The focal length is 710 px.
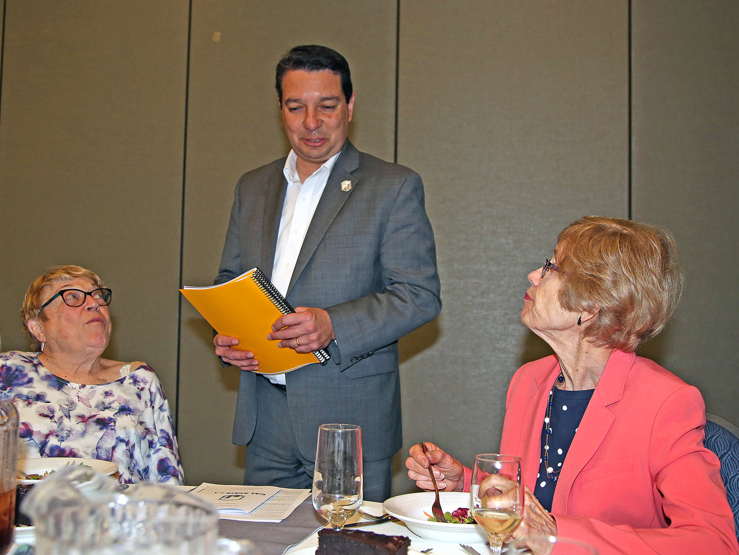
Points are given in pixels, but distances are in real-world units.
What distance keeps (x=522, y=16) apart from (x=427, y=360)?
2076mm

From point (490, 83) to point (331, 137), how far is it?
82.0 inches

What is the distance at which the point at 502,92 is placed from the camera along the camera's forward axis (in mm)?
4215

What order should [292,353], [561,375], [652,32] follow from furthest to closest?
1. [652,32]
2. [292,353]
3. [561,375]

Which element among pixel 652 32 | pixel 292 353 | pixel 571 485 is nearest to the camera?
pixel 571 485

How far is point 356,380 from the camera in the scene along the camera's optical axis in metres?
2.29

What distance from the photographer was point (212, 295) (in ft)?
6.79

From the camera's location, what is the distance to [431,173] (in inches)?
167

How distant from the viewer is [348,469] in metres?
1.21

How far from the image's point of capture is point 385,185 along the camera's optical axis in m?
2.38

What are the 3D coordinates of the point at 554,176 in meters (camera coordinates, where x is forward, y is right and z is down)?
(4.16, 1.06, -0.58)

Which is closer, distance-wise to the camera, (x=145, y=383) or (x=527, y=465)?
(x=527, y=465)

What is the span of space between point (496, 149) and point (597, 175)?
59cm

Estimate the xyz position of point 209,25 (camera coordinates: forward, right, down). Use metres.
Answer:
(4.45, -1.01, -1.59)

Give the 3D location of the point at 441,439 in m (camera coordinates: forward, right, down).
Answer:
(4.17, 0.42, 0.94)

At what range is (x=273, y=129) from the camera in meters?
4.38

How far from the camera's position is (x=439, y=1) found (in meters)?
4.27

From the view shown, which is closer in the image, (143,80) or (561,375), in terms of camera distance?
(561,375)

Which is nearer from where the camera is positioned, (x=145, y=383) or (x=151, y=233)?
(x=145, y=383)

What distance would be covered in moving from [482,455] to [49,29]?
4.61 m

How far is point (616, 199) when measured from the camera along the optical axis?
13.5ft

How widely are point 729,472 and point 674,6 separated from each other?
11.2 ft

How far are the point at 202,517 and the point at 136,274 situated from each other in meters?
4.00
